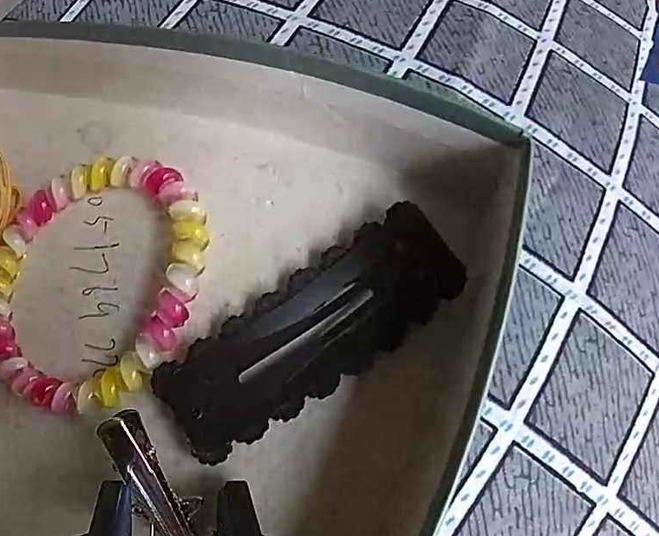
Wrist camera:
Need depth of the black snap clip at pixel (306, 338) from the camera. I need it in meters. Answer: about 0.130 meters
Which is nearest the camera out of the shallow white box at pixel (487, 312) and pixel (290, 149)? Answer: the shallow white box at pixel (487, 312)
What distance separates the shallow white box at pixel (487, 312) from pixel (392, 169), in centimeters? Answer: about 5.5 centimeters
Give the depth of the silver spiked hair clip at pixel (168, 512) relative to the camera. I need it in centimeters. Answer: about 11.3 centimeters
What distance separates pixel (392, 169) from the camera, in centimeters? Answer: about 15.0 centimeters
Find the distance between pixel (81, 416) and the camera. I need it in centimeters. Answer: about 12.4 centimeters
